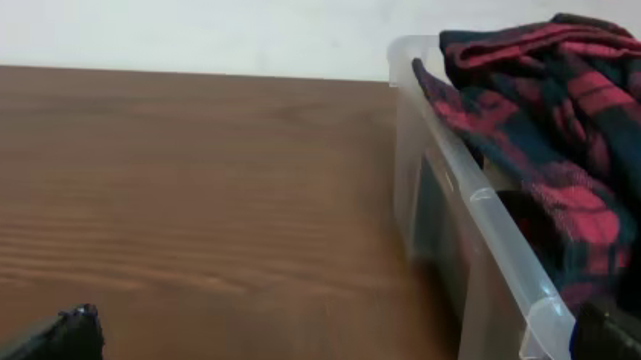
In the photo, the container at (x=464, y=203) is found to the right of the gripper.
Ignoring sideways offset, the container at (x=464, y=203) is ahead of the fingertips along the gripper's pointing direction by 96 millimetres.
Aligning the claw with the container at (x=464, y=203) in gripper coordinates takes 55 millimetres to the right and 32 millimetres down.
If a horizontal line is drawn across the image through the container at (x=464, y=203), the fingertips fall below it.
